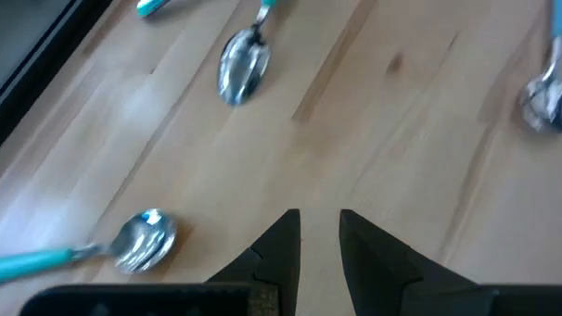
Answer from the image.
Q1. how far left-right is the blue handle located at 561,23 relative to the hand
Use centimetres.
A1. 16.0 centimetres to the right

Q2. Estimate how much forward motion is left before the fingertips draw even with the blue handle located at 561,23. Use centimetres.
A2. 11.3 centimetres

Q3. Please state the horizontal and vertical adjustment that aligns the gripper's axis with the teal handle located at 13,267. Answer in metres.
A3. 0.210 metres to the left and 0.083 metres down

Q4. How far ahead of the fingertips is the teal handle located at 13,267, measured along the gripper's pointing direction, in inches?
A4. 3.1 inches

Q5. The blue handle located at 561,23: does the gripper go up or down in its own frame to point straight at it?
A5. up

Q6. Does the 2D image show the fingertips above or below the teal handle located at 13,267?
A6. above

